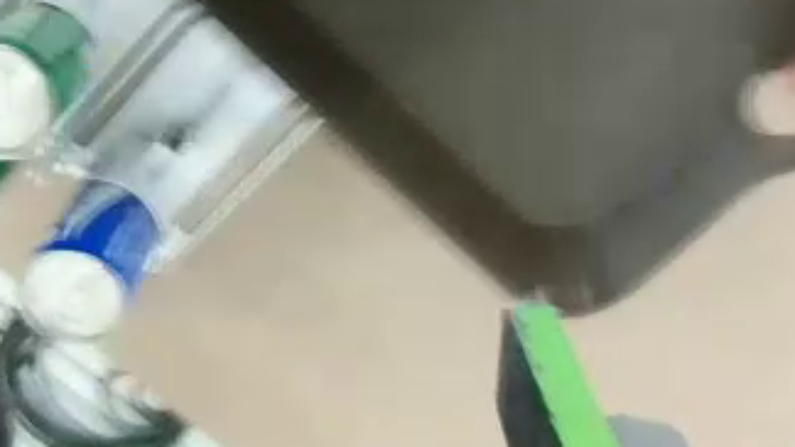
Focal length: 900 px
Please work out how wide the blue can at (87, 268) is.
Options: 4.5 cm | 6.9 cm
4.5 cm
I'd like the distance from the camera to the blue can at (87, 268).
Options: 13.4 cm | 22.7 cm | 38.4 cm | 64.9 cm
38.4 cm
